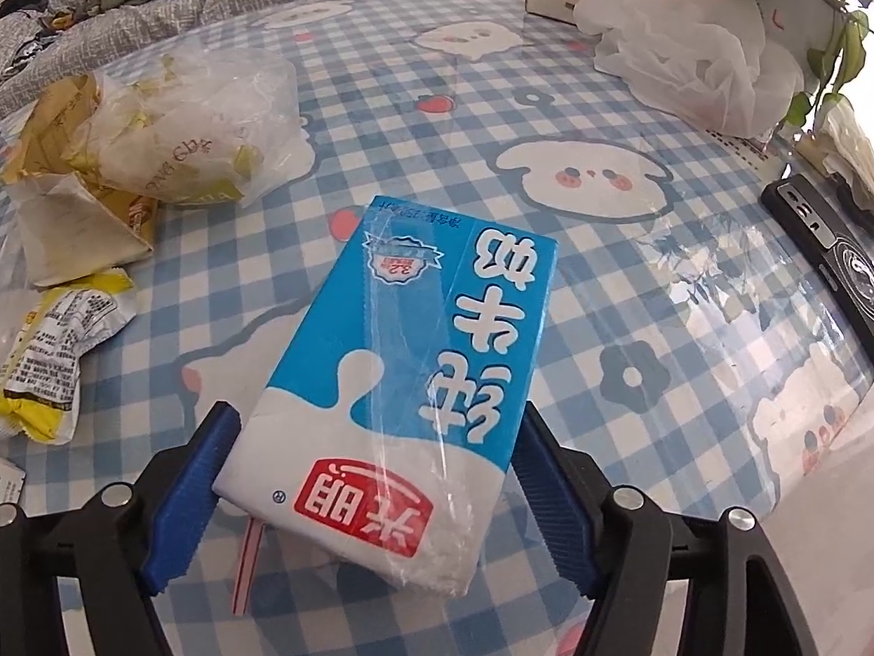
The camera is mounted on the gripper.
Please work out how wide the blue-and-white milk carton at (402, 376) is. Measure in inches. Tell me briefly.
That'd be about 2.5 in.

